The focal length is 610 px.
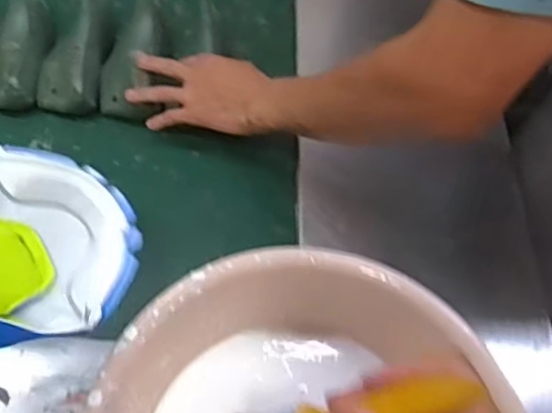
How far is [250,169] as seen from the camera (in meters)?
0.714

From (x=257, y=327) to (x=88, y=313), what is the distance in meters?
0.187

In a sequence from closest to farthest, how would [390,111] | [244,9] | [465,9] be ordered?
[465,9]
[390,111]
[244,9]

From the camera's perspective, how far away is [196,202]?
2.230 ft

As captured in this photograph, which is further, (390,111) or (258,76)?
(258,76)

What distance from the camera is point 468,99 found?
16.12 inches

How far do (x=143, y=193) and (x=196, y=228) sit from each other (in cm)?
7.8

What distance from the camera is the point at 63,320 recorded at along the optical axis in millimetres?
387

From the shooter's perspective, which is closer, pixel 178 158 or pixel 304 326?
pixel 304 326

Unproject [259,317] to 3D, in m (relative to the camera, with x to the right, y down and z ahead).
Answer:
(-0.016, 0.097, 0.541)

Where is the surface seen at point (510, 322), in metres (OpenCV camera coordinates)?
(0.226, 0.113, 0.619)

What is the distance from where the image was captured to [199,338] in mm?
518

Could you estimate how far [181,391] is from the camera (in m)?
0.526

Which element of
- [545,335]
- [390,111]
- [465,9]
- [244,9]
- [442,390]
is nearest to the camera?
[442,390]

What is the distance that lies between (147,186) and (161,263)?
10.9cm

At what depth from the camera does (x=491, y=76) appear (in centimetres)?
40.1

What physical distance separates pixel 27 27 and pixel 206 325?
0.477m

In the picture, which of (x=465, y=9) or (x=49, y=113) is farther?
(x=49, y=113)

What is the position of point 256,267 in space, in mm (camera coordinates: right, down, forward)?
(-17, 49, 491)

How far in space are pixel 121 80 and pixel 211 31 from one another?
12.6cm

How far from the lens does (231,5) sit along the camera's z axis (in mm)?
858

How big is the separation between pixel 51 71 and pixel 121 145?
0.136 meters

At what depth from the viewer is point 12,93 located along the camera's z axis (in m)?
0.719
